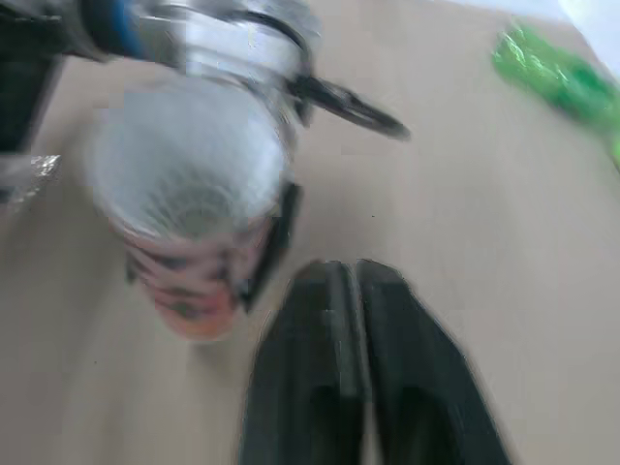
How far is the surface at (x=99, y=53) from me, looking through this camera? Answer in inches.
The depth is 10 in.
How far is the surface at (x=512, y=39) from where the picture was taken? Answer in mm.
536 mm or so.
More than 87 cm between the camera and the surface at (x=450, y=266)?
No.
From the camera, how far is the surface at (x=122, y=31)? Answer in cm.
The surface at (x=122, y=31) sits about 23 cm away.
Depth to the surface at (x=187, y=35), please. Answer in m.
Close to 0.16 m.
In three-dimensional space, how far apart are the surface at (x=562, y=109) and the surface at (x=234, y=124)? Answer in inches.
The distance is about 21 in.
